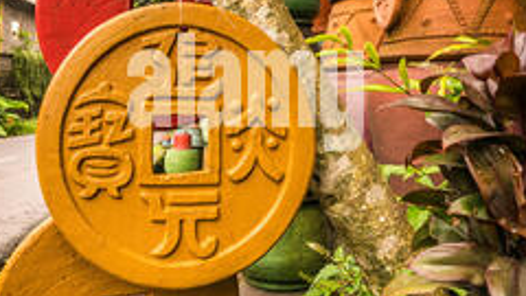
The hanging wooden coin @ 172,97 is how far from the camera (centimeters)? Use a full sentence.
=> The distance between the lens and the hanging wooden coin @ 172,97 is 99.9 cm.
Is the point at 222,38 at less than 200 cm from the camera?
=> yes
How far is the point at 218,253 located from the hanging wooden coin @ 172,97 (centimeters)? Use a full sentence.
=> The hanging wooden coin @ 172,97 lies at a distance from the point at 218,253 of about 26.6 cm.
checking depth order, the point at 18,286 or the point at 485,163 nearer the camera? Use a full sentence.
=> Of the point at 18,286 and the point at 485,163, the one in front from the camera's view is the point at 485,163.
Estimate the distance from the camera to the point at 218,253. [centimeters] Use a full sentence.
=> The image puts the point at 218,253 at a depth of 100.5 cm.
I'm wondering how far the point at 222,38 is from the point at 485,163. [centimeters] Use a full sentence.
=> The distance of the point at 485,163 from the point at 222,38 is about 44.6 cm.
